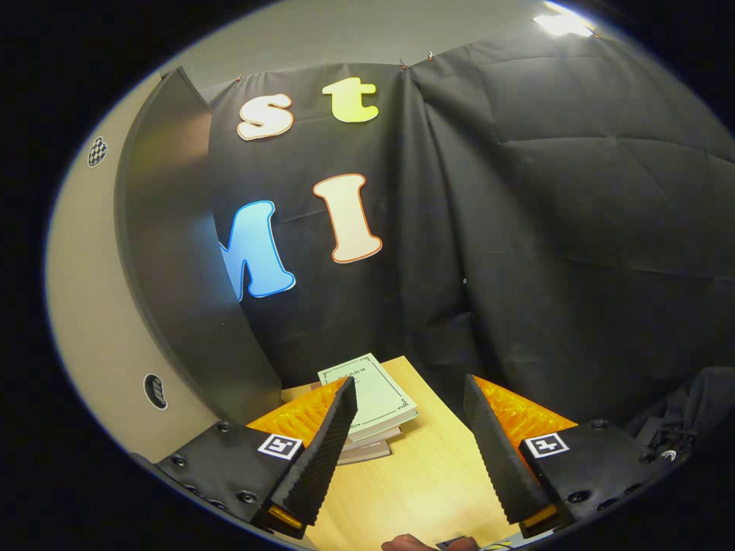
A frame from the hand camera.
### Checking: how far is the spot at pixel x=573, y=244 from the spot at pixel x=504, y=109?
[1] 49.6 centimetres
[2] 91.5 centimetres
1

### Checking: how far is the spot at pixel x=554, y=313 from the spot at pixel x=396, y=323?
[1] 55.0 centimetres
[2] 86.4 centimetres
1

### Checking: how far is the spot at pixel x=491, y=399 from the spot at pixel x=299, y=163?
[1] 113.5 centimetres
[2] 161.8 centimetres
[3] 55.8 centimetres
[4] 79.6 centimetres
4

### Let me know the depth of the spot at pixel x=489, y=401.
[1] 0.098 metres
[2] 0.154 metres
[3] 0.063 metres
1

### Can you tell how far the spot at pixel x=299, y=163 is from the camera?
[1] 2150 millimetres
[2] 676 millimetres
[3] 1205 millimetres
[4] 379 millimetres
2

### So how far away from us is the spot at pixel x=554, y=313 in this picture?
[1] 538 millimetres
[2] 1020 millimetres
1

